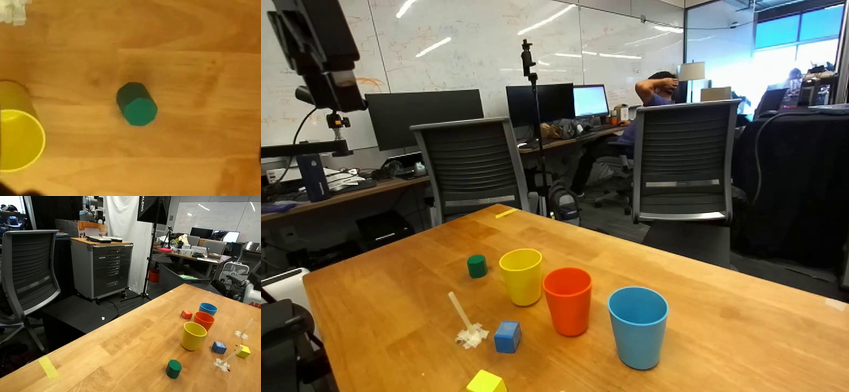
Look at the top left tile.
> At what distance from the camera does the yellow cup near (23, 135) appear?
Close to 53.7 cm.
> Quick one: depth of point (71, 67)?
Depth: 56.0 cm.
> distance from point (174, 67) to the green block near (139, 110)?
Close to 7.3 cm.
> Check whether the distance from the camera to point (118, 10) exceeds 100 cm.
no
